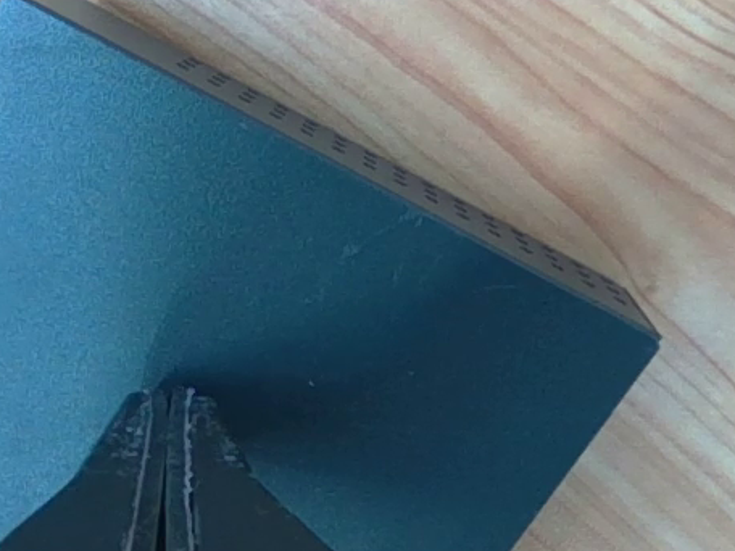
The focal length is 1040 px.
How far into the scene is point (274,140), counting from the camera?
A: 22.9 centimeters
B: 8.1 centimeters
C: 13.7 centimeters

C

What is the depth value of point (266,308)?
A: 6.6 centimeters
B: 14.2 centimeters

B

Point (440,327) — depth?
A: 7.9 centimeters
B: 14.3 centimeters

B

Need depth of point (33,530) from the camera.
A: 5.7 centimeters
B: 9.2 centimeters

B

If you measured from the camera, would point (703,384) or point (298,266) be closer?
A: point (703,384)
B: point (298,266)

B

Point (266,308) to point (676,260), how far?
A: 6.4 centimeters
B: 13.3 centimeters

A

